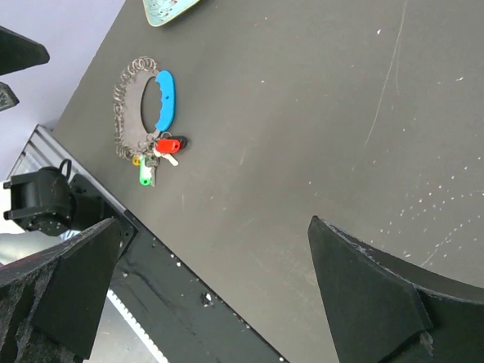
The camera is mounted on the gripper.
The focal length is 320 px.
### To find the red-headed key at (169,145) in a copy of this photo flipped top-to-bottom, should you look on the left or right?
left

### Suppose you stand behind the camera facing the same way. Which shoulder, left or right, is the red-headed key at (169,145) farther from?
right

